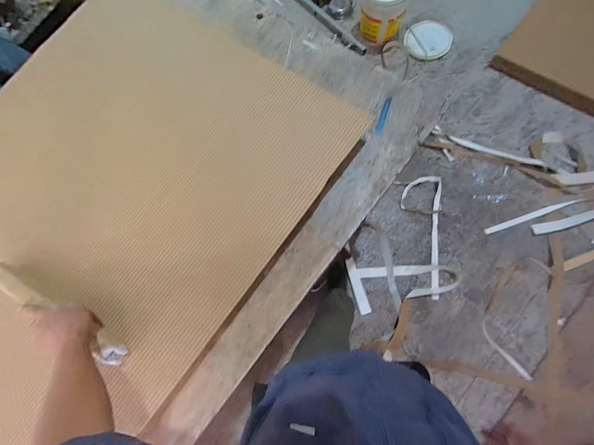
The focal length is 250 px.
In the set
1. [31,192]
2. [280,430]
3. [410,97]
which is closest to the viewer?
[280,430]

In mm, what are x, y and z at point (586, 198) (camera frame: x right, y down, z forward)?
(1508, -124, 1319)

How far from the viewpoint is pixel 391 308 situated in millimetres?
1337

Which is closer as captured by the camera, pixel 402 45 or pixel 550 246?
pixel 550 246

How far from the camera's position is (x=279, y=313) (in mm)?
569

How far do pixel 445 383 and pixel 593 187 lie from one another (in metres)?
1.281

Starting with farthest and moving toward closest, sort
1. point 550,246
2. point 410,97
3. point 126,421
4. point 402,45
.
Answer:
point 402,45 > point 550,246 > point 410,97 > point 126,421

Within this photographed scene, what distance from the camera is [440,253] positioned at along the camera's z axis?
138.1cm

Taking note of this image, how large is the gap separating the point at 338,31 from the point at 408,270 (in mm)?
1573

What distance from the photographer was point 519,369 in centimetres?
121.7

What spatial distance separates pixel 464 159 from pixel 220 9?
139.5 centimetres

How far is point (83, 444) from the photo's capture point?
0.271 m

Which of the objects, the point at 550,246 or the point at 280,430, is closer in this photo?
the point at 280,430

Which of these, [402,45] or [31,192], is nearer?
[31,192]

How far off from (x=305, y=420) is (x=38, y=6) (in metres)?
2.527

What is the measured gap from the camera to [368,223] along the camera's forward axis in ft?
4.762

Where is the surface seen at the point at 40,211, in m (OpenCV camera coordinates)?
(-0.724, -0.030, 0.713)

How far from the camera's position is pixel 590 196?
1.316 meters

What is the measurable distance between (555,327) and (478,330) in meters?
0.393

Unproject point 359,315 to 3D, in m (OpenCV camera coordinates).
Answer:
(0.333, 0.498, 1.345)

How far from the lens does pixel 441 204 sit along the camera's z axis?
4.649ft

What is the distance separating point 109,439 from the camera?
28.8cm

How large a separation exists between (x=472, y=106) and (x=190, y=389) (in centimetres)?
196.2
